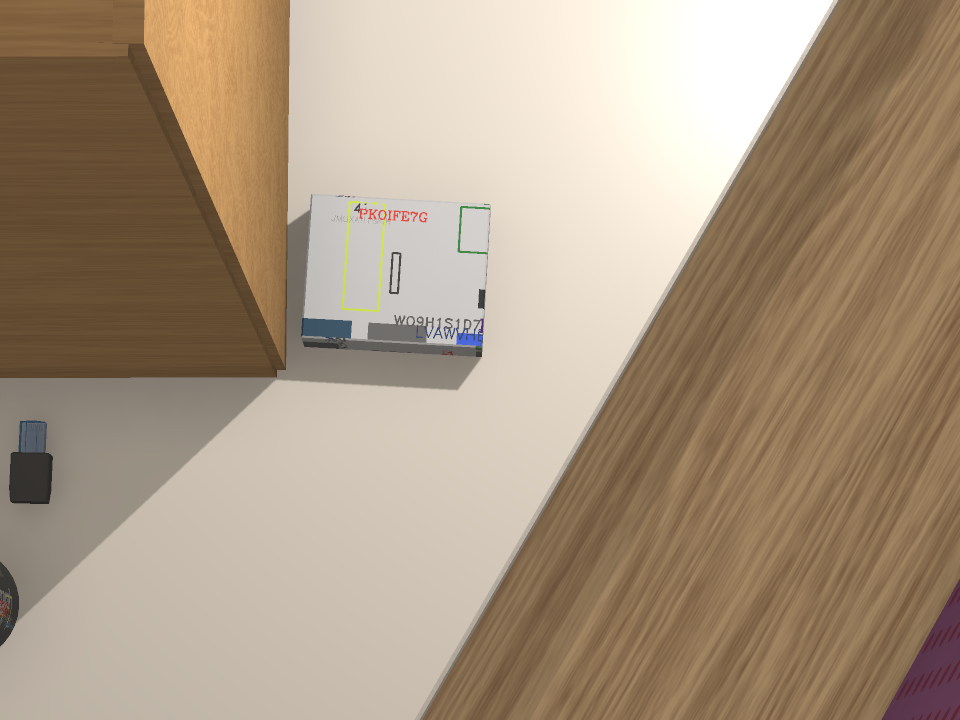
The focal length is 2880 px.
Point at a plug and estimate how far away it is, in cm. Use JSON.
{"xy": [31, 466], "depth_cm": 133.3}
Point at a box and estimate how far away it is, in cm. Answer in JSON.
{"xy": [396, 275], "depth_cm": 133.1}
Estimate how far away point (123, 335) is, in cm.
123.8
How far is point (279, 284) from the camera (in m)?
1.31
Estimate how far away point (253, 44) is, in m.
1.17
